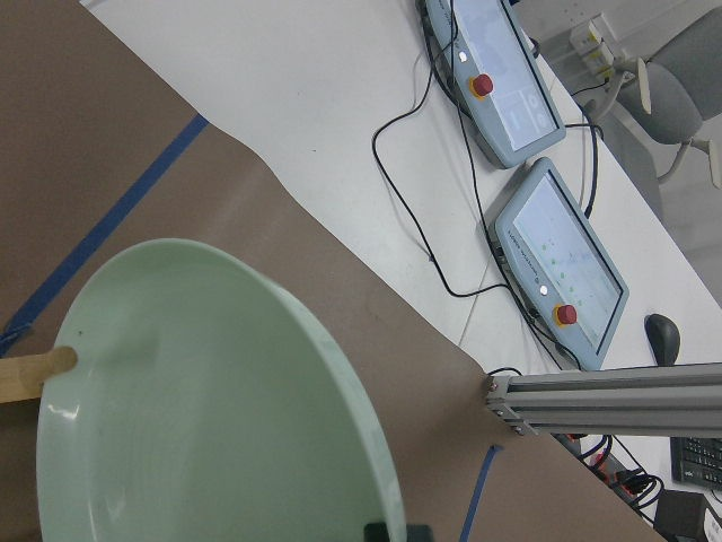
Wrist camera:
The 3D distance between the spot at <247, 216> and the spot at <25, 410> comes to 193 millimetres.
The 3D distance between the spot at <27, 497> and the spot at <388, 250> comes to 440 millimetres.
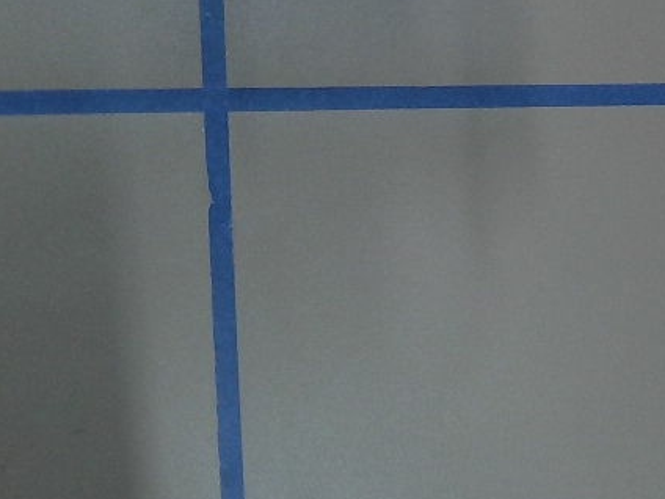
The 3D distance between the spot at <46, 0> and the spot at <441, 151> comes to 177 millimetres.
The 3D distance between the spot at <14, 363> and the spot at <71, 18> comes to 147 millimetres.
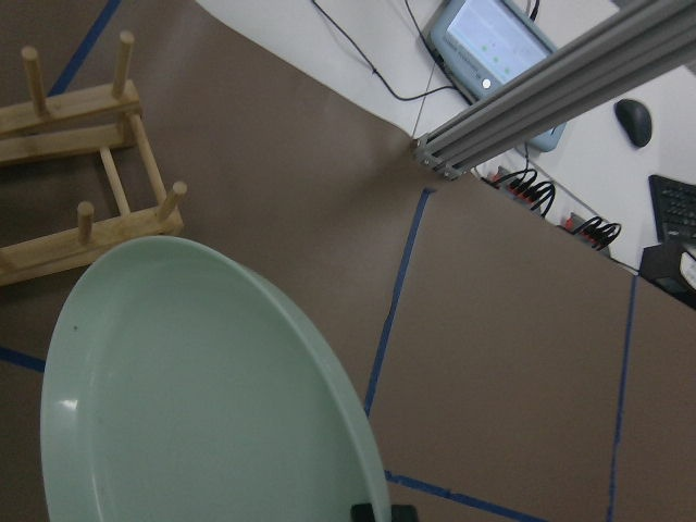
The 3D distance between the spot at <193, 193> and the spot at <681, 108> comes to 1180 millimetres.
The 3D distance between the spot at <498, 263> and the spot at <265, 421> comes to 520 millimetres.
